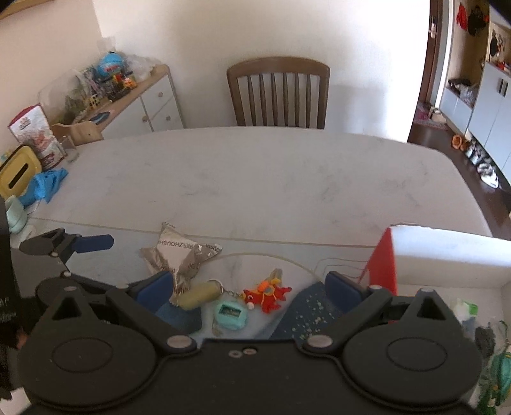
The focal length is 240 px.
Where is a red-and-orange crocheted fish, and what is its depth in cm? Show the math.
Pixel: (267, 295)
Edge pixels: (260, 282), (278, 309)
Size in pixels = sqrt((278 - 260)**2 + (309 - 282)**2) = 32 px
Physical size ~ 3.7 cm
Depth = focal length * physical size / size in pixels = 240 * 3.7 / 32 = 27.8 cm
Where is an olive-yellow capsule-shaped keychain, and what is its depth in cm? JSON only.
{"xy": [198, 295], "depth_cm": 25.8}
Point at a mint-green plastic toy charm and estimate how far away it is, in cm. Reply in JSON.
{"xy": [230, 314], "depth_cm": 25.0}
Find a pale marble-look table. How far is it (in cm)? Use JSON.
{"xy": [255, 178], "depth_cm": 40.5}
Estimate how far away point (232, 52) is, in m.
0.900
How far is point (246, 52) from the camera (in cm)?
89.5
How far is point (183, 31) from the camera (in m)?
0.814
